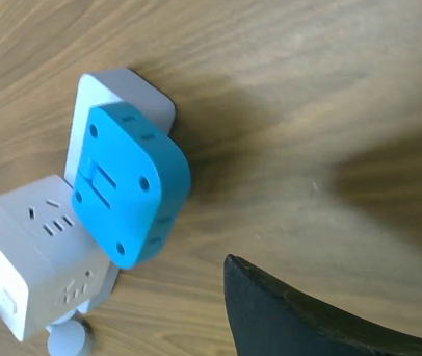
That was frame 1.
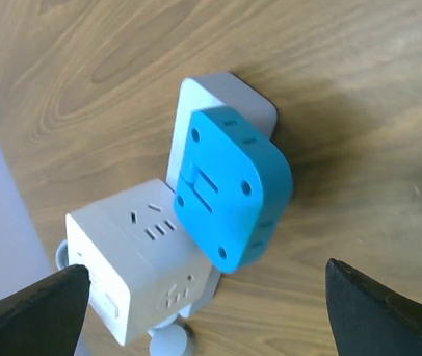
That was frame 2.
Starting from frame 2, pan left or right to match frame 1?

right

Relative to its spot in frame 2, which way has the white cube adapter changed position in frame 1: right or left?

left

